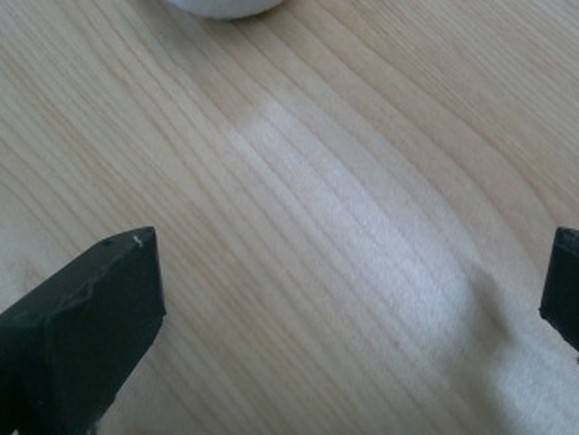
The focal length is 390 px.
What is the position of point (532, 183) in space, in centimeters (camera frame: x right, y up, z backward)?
(7.7, 1.1, -12.0)

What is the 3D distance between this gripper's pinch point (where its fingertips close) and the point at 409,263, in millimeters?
21

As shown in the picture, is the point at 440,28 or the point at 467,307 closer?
the point at 467,307

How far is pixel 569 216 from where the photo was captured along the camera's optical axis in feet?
0.378

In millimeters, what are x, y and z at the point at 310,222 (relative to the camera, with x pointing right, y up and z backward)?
(7, -1, -121)

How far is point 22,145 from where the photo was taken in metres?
0.137

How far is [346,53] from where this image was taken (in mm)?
140

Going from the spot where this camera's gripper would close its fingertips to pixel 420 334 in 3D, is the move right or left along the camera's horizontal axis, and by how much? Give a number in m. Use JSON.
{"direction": "right", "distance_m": 0.020}

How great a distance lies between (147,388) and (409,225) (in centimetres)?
8.8

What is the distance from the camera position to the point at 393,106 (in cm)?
13.2

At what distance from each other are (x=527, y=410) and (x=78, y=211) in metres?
0.142

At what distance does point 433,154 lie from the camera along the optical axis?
0.411 ft

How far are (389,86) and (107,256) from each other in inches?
4.15

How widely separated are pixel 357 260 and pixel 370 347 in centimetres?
2.5

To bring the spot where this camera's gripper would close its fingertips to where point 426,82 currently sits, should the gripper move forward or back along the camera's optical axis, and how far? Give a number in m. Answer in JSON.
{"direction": "forward", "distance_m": 0.022}

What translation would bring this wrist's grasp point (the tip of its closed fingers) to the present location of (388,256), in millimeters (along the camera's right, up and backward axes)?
(13, -5, -4)

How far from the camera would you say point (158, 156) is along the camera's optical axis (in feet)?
0.432

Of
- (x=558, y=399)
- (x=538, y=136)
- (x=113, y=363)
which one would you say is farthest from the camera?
(x=538, y=136)

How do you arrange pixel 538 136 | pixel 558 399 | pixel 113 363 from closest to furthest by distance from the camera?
pixel 113 363, pixel 558 399, pixel 538 136

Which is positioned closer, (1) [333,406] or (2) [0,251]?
(1) [333,406]

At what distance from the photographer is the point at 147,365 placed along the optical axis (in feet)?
0.364

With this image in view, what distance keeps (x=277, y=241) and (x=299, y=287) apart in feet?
0.050

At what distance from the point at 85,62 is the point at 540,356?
0.176 m

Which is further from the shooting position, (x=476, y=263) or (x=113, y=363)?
(x=476, y=263)

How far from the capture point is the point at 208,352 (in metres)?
0.111

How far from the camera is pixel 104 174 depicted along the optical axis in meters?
0.131

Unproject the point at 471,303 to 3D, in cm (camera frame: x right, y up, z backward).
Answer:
(5.2, -2.5, -11.0)
